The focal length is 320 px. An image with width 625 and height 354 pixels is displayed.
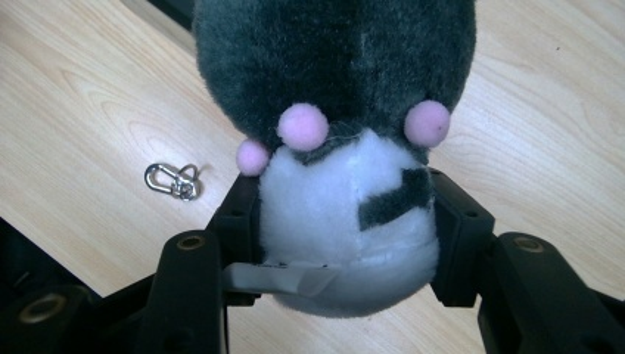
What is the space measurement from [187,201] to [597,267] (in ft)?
1.076

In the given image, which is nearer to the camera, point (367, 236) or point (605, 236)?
point (367, 236)

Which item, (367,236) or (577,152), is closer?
(367,236)

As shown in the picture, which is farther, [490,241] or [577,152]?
[577,152]

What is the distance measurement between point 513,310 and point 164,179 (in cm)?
26.7

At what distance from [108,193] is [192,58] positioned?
0.137 metres

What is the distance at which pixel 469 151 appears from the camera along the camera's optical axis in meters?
0.249

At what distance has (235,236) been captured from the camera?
76 millimetres

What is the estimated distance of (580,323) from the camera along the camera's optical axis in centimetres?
4.9

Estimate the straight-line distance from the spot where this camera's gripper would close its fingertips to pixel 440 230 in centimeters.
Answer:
4.0

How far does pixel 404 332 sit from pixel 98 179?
0.944 feet

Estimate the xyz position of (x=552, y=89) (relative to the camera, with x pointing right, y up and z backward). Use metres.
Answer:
(0.183, 0.067, -0.243)

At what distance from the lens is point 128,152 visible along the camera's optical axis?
10.69 inches

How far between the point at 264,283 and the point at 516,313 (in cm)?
4.9

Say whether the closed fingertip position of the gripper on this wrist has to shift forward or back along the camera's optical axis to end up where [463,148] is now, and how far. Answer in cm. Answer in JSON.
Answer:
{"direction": "forward", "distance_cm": 13.7}

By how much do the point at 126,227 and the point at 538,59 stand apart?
1.181ft

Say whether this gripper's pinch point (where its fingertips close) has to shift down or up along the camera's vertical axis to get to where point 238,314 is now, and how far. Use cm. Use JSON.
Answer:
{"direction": "down", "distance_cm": 10.9}

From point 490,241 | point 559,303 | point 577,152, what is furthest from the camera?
point 577,152

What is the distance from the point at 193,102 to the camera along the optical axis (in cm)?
26.6

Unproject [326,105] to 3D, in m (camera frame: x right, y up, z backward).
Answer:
(0.003, 0.016, -0.073)

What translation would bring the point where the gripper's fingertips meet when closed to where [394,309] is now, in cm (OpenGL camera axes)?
(5.7, -10.0, -14.5)

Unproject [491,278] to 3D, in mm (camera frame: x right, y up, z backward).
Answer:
(39, -22, -68)

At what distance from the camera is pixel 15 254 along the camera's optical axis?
0.342m

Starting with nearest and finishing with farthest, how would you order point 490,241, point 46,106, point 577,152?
point 490,241, point 577,152, point 46,106

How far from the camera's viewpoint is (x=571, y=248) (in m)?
0.245

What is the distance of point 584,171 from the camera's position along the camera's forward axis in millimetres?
243

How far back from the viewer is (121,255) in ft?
0.901
